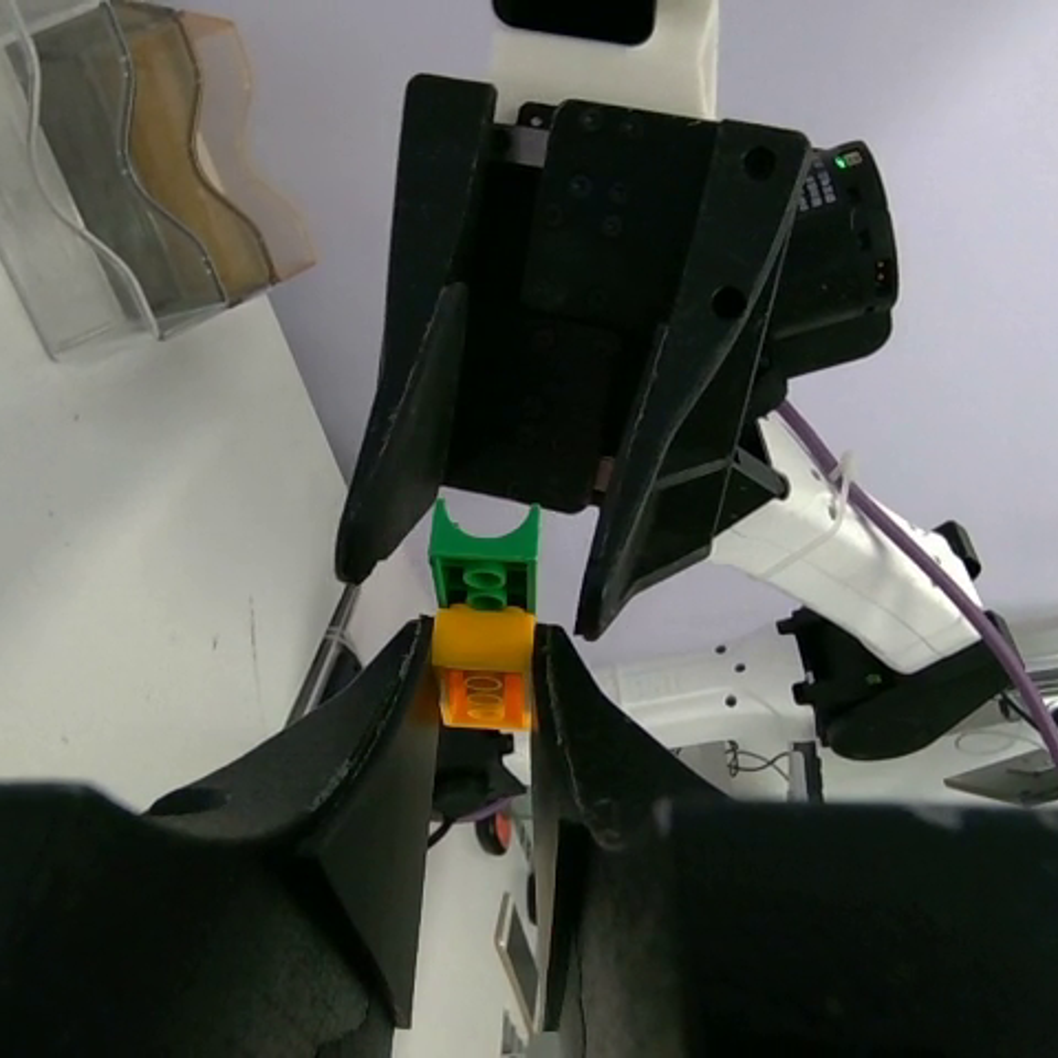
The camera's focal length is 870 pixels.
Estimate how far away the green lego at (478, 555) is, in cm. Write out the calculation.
True span ~ 1.5 cm
Edge pixels: (430, 553), (535, 559)
Span in pixels = sqrt((535 - 430)**2 + (559 - 553)**2) = 105 px
Depth = focal length * true span / span in pixels = 870 * 1.5 / 105 = 12.4 cm
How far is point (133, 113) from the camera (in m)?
0.457
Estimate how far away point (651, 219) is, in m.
0.201
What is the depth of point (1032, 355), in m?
0.714
